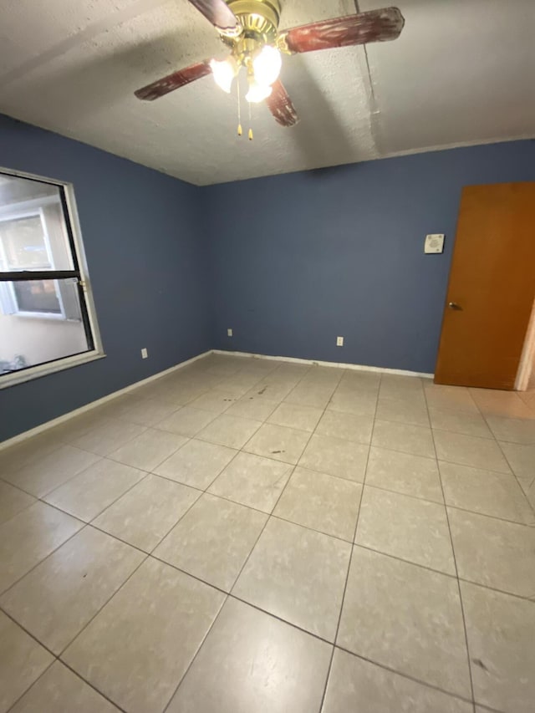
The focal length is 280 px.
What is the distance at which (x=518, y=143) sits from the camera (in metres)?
2.54

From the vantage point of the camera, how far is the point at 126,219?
294 cm

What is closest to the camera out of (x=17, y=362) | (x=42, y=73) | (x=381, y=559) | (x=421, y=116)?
(x=381, y=559)

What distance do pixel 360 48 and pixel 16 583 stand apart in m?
3.01

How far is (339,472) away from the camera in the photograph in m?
1.84

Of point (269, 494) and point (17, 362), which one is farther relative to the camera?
point (17, 362)

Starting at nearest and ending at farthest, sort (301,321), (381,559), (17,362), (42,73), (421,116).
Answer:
(381,559)
(42,73)
(421,116)
(17,362)
(301,321)

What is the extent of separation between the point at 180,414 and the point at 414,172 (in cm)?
336

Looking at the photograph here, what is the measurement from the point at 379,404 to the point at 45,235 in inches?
151

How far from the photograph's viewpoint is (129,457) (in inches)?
80.1

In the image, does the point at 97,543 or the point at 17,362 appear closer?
the point at 97,543

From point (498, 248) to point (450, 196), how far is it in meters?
0.71

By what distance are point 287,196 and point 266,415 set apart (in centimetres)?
267

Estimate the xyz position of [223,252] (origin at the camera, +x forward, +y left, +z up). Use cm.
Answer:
(401, 62, 148)

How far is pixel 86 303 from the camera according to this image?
2.72m

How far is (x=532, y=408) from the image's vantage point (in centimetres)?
260

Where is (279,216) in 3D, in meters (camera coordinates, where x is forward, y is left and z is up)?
(3.57, -0.15, 1.76)

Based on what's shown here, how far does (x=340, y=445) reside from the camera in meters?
2.11

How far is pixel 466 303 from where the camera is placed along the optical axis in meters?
2.86

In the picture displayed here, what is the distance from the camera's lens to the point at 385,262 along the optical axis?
322 cm

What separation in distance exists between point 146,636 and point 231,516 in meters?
0.58

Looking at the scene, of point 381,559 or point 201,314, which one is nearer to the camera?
point 381,559

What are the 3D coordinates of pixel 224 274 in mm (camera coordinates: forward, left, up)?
(4105, 625, 1189)
